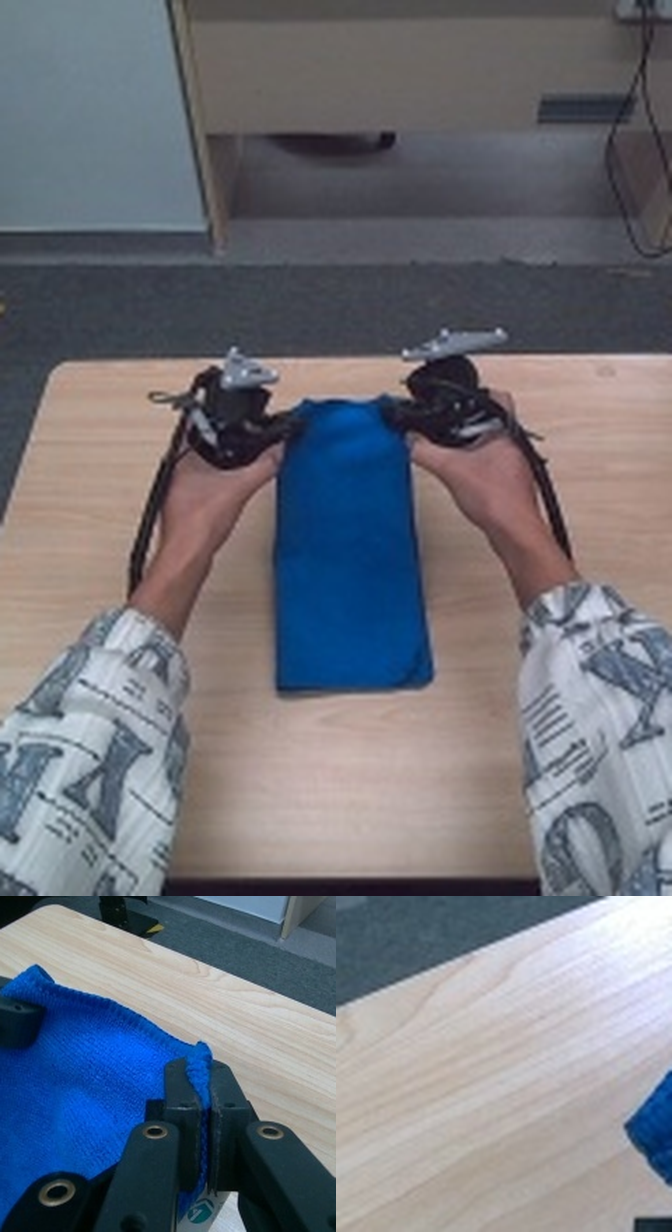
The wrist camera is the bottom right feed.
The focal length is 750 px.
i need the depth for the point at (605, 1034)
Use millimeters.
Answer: 292
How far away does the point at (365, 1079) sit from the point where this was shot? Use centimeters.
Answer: 29.3
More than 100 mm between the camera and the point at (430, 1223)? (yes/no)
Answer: Yes.
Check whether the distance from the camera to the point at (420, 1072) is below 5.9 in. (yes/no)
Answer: No.
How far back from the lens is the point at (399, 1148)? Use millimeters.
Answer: 269
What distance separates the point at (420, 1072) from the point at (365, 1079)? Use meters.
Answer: 0.020
